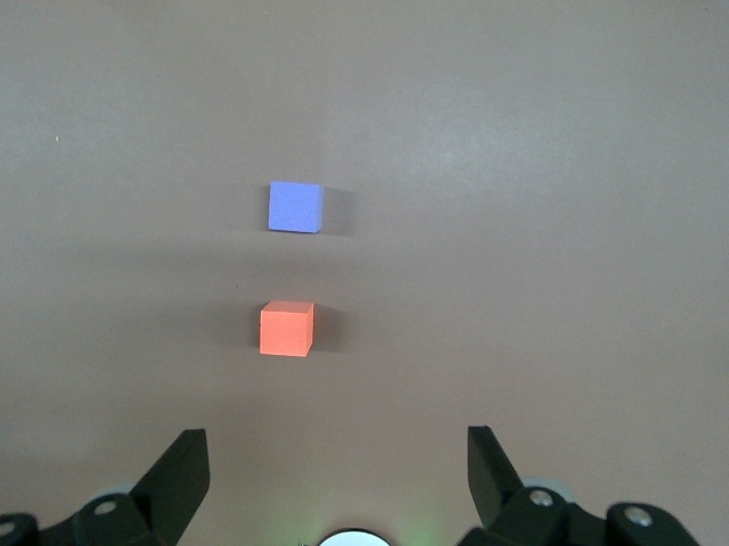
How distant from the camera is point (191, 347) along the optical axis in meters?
0.655

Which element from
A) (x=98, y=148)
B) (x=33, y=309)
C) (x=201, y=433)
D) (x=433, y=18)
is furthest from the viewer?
(x=33, y=309)

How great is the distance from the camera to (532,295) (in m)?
0.622

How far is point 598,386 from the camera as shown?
2.110ft

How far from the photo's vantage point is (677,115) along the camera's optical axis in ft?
1.870

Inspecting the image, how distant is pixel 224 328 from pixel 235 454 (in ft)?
0.676

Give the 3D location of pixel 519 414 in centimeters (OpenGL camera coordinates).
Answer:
(22.8, -20.9, -65.6)

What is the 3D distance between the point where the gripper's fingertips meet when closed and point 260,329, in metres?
0.440

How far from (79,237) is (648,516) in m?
0.724

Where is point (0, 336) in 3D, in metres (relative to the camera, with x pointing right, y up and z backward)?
(-0.555, -0.093, -0.661)

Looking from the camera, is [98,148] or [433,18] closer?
[433,18]

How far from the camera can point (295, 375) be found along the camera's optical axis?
0.658 metres

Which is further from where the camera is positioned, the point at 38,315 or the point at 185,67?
the point at 38,315

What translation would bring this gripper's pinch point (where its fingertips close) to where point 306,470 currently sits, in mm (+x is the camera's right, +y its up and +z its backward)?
(-84, -246, -522)

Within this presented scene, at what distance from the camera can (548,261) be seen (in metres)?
0.612

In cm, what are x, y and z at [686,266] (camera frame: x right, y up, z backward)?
(44.3, 1.1, -60.6)

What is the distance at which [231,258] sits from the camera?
2.059 feet

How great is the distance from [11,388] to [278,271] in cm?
46.4

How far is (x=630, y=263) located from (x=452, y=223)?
0.834 ft

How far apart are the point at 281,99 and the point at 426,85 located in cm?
19.2

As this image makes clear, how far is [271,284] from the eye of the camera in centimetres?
63.3

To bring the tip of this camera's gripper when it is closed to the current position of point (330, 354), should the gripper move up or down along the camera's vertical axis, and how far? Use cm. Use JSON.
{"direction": "down", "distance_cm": 5.7}

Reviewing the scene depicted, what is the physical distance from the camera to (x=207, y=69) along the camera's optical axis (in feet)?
1.905

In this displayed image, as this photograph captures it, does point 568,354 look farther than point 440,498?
No

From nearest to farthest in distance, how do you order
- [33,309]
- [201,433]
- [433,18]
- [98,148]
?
[201,433] < [433,18] < [98,148] < [33,309]

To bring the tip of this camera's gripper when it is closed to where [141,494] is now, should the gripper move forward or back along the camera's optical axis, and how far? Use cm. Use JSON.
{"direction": "back", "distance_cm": 4.9}

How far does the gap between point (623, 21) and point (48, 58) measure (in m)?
0.752
